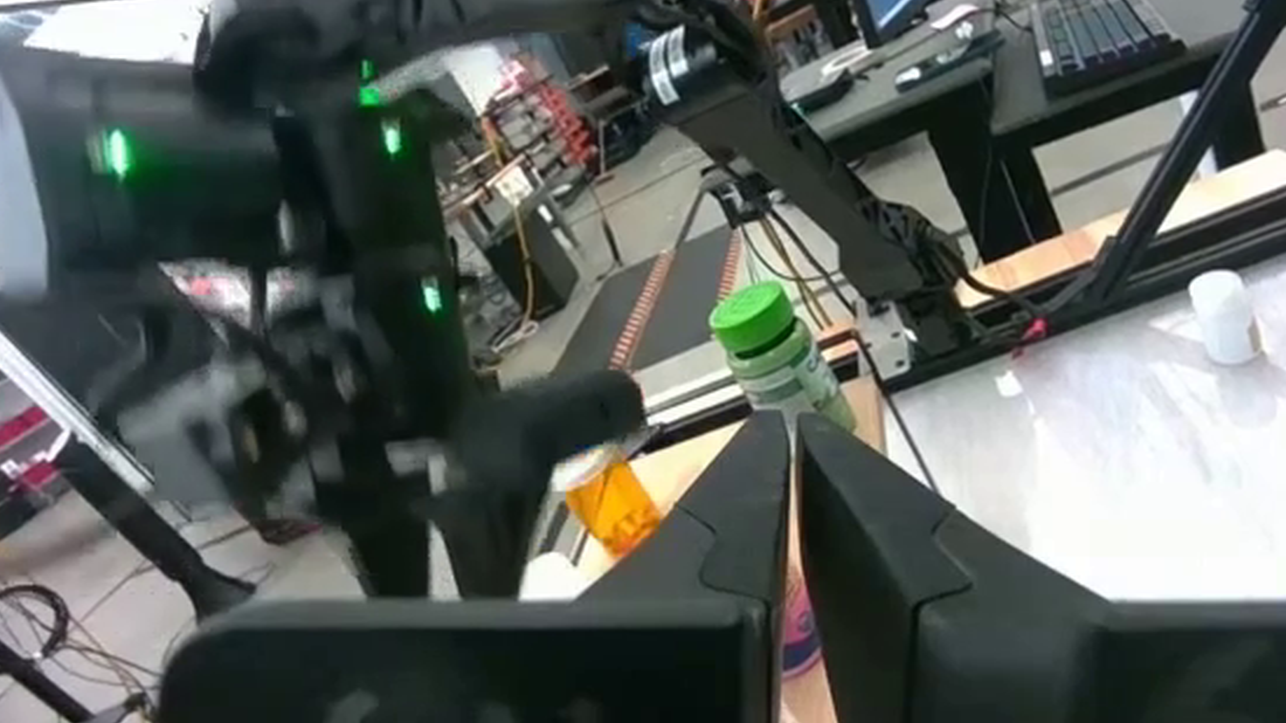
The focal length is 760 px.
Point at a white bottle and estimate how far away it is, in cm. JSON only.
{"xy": [1217, 291], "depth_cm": 51.3}
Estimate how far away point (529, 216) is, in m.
4.511
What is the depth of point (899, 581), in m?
0.061
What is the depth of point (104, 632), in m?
3.254
